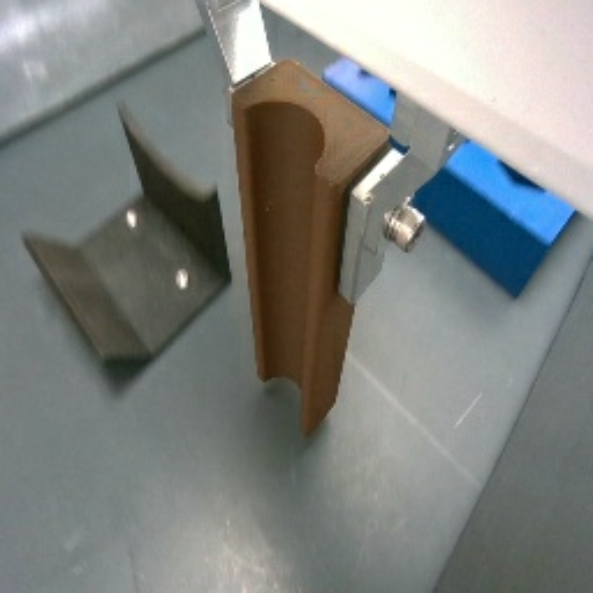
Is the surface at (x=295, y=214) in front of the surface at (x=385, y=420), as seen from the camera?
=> yes
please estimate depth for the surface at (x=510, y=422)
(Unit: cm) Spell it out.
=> twenty-four centimetres
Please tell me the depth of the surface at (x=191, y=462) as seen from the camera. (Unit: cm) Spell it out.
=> twenty-three centimetres
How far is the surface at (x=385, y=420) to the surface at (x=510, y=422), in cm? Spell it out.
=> nine centimetres
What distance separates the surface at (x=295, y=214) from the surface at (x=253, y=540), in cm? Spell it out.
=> fifteen centimetres
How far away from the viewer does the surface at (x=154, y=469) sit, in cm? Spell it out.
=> twenty-three centimetres
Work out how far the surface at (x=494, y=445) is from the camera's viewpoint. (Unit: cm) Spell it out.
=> twenty-four centimetres
